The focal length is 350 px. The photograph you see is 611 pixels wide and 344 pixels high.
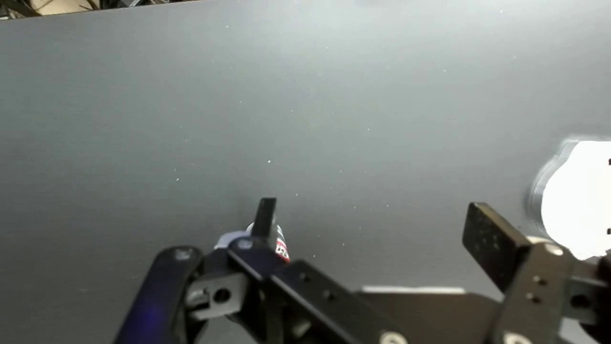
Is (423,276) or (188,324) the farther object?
(423,276)

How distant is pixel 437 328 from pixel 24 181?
51.1cm

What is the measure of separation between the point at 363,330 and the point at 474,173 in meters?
0.52

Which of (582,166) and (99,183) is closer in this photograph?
(99,183)

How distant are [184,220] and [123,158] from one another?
0.11 meters

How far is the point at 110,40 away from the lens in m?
0.42

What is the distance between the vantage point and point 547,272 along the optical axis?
0.320 feet

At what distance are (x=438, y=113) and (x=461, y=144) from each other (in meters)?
0.06

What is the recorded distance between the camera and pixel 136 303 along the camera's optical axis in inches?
3.47

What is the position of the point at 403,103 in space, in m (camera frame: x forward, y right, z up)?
(0.491, 0.135, 0.098)

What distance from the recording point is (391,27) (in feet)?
1.55

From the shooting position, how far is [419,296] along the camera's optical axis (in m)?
0.10

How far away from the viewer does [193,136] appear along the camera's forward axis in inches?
17.74

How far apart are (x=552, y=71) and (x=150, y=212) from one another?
60.8 cm

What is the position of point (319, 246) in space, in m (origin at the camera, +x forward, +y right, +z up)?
(0.502, 0.017, -0.104)

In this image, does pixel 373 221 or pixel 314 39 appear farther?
pixel 373 221

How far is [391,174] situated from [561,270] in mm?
404

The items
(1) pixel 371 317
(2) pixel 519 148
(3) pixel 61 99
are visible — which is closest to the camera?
(1) pixel 371 317

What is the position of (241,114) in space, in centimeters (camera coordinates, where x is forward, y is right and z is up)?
(45.6, -8.5, 7.7)

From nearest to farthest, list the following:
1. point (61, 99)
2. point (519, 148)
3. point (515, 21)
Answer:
point (61, 99) → point (515, 21) → point (519, 148)

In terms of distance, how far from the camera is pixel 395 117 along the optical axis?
492mm

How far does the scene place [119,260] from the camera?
461 mm

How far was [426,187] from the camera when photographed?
20.35 inches
